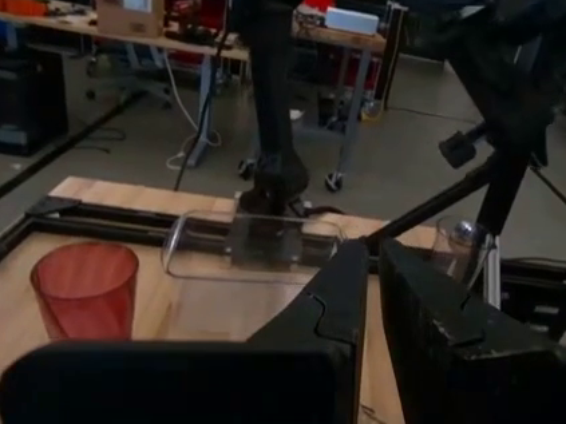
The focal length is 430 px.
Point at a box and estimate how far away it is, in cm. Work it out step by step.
Location: (130, 4)
Endpoints: (97, 10), (163, 10)
Size in pixels = 163 - 97 = 66 px
Real size ~ 36.4 cm
Distance = focal length * real size / size in pixels = 430 * 36.4 / 66 = 237.2 cm
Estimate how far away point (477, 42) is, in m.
0.464
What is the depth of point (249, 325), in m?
0.592
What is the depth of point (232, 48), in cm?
254.1
